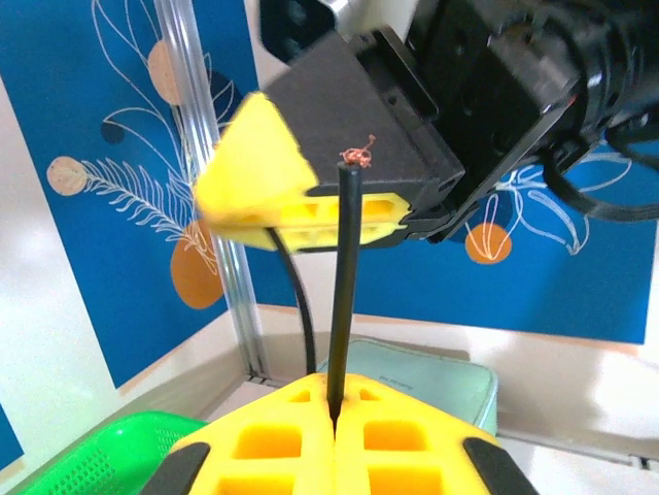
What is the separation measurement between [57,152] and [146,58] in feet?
0.702

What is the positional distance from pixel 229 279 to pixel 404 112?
699 mm

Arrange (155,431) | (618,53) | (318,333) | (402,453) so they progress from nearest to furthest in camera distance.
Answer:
(402,453)
(618,53)
(155,431)
(318,333)

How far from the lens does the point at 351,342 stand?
689 mm

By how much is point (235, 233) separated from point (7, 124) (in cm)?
50.2

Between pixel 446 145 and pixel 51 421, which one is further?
pixel 51 421

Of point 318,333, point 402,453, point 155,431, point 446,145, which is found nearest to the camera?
point 402,453

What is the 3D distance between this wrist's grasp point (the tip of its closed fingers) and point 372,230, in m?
0.057

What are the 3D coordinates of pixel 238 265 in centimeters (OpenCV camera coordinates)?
(-17.6, 3.6, 77.8)

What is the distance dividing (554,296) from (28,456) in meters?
0.701

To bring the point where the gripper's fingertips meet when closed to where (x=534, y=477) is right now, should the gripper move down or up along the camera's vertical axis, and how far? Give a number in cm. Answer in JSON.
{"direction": "down", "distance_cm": 25.3}

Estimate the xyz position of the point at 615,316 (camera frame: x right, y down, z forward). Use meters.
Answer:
(0.370, 0.090, 0.520)

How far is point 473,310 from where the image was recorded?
0.608 metres

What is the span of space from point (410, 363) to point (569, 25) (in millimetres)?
544

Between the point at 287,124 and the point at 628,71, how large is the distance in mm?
126

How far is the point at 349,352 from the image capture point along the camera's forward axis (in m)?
0.663

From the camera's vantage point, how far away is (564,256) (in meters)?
0.525

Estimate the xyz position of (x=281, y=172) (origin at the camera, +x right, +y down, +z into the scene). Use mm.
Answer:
(-13, -20, 107)

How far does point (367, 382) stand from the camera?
8.7cm

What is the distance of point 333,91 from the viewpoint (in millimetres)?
116

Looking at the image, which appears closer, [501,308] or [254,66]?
[501,308]

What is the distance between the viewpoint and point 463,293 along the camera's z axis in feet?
1.990

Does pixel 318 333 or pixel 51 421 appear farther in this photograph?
pixel 318 333

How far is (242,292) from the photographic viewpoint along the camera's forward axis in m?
0.794

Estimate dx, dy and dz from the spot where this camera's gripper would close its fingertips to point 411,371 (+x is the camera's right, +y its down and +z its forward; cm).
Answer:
(11.8, 14.9, 50.3)

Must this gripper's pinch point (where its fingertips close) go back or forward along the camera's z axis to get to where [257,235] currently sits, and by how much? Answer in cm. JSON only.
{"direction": "forward", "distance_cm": 3.2}

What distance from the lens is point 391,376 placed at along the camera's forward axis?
59.0cm
